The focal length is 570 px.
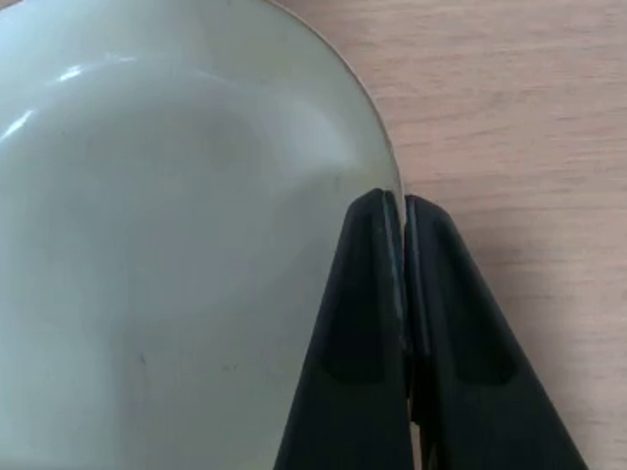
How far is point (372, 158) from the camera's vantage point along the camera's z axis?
133mm

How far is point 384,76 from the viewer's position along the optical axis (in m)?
0.152

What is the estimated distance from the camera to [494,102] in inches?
5.69

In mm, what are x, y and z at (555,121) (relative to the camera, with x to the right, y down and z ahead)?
(62, -29, 140)

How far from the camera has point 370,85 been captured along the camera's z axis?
152 millimetres

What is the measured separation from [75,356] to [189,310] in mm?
33

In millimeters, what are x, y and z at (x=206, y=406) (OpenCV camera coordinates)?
(-27, 44, 150)

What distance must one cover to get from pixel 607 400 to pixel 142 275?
0.388ft

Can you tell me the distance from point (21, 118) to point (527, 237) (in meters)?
0.139

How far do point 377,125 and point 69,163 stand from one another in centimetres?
8.9

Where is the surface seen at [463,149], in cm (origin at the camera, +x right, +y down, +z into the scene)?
(3.8, -2.2, 14.1)

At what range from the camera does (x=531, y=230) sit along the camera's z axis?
5.18 inches

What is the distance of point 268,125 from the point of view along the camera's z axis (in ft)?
0.496

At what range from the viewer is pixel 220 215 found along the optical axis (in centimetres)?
15.4

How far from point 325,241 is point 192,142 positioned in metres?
0.046

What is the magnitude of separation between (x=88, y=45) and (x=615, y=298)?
0.148 m

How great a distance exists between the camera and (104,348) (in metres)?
0.156

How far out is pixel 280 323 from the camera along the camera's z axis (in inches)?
5.80
